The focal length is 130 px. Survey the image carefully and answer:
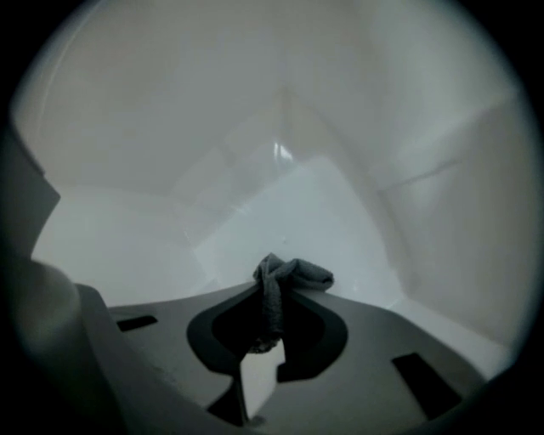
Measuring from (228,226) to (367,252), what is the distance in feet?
0.470

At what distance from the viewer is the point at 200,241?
0.471 feet

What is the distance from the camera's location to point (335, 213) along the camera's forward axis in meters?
0.111

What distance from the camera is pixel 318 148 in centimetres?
11.1

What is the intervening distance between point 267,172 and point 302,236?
72 millimetres

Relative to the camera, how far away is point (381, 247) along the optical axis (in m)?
0.098

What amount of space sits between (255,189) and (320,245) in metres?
0.084

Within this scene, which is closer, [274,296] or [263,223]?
[274,296]

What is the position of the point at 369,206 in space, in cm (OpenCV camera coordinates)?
(8.9, -1.0, 10.1)

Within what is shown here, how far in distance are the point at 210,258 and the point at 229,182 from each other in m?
0.091

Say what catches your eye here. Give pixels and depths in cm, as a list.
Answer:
- cloth (287, 276): 10.5 cm
- cabinet (254, 169): 13.0 cm

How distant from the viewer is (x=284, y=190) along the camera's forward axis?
0.123 metres

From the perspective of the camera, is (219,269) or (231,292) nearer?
(231,292)

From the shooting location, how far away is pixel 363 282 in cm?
10.0

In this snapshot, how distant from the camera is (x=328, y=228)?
11.2cm

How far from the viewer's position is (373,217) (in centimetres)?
10.0

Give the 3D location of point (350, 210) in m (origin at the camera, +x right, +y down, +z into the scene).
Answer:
(0.072, -0.007, 0.107)
